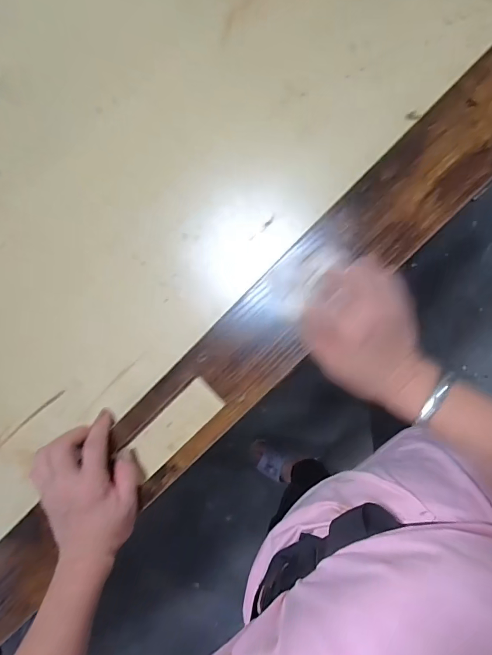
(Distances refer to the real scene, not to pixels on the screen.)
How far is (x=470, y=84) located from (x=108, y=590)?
4.796ft

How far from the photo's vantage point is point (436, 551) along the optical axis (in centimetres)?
20.9

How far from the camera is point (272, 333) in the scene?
1.315 feet

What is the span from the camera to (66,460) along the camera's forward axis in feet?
1.375

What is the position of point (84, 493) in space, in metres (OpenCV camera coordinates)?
(-0.152, 0.166, 0.406)

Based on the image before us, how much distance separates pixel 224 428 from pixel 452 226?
1001mm

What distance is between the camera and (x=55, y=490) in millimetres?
422

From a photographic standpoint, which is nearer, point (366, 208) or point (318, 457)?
point (366, 208)

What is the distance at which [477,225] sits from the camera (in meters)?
1.106

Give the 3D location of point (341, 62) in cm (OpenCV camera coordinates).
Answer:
(9.6, -24.7, 41.5)

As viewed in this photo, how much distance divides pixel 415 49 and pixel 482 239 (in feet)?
2.862

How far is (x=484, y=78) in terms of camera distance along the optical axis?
1.206ft

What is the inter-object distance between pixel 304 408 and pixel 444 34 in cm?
96.4

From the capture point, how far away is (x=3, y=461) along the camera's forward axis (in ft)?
1.600

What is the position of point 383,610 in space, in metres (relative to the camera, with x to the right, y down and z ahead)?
(0.070, 0.145, 0.182)

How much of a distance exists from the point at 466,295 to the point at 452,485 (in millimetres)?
940

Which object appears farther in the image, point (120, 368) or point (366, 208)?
point (120, 368)

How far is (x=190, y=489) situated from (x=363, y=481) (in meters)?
1.061

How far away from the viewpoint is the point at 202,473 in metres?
1.320

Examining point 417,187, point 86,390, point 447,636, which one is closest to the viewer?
point 447,636

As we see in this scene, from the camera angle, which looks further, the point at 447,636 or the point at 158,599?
the point at 158,599

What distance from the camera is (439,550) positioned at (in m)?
0.210

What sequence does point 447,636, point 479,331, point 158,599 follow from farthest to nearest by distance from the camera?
point 158,599 → point 479,331 → point 447,636
